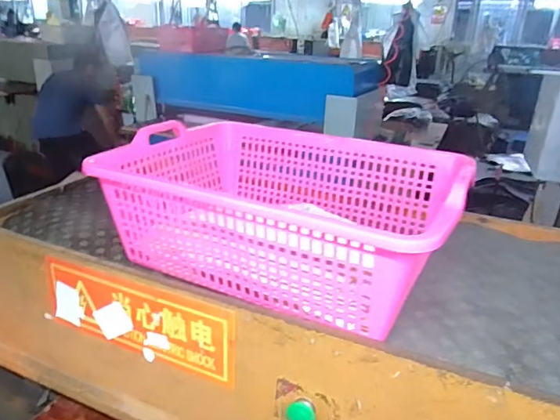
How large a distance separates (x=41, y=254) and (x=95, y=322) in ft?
0.465

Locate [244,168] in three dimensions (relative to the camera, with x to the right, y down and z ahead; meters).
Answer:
(-0.073, -0.087, 0.933)

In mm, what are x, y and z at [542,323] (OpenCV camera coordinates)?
(359, 155, 615)

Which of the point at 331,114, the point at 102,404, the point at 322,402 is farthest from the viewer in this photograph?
the point at 331,114

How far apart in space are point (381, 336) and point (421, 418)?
0.348 feet

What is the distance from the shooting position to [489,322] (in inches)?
23.84

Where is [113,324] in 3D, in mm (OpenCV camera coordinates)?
(-264, 181, 710)

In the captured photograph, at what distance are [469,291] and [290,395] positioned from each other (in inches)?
12.19

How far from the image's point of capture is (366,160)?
817 millimetres

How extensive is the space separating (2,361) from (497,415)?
865 mm

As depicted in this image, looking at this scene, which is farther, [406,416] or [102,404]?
[102,404]

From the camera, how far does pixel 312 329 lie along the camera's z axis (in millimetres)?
558

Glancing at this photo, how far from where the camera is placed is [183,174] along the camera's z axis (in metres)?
0.825

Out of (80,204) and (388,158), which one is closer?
(388,158)

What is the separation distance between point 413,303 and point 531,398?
0.192 meters

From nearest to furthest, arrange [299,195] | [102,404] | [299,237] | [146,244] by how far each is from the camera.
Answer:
1. [299,237]
2. [146,244]
3. [102,404]
4. [299,195]

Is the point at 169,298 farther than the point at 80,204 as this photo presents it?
No

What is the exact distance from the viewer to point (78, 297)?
0.725 meters

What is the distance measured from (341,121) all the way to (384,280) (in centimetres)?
234.2

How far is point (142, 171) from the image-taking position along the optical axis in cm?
74.2

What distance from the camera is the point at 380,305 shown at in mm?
509

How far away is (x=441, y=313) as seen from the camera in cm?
61.6

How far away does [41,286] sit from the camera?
2.552ft
